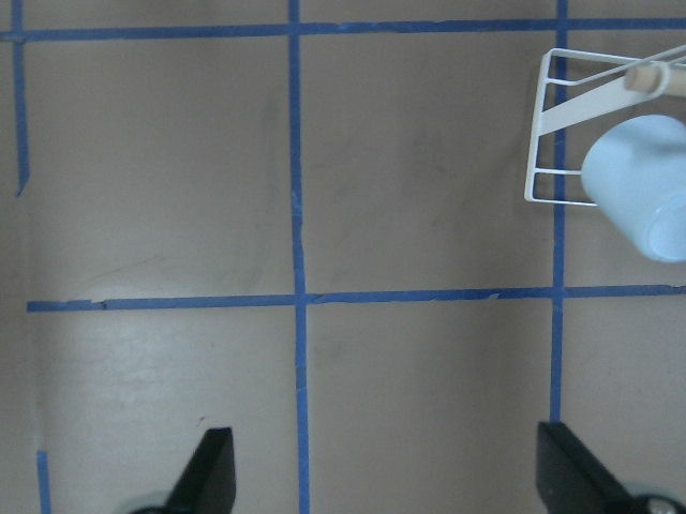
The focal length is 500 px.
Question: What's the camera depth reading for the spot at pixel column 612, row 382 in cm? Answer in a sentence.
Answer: The spot at pixel column 612, row 382 has a depth from the camera of 46.9 centimeters.

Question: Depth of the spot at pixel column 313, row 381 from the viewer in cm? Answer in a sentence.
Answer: Along the camera's viewing axis, the spot at pixel column 313, row 381 is 46.6 centimeters out.

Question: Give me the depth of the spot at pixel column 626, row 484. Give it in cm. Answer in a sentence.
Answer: The distance from the camera to the spot at pixel column 626, row 484 is 47.8 centimeters.

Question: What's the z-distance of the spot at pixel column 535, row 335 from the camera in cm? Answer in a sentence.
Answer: The distance from the camera to the spot at pixel column 535, row 335 is 46.5 centimeters.

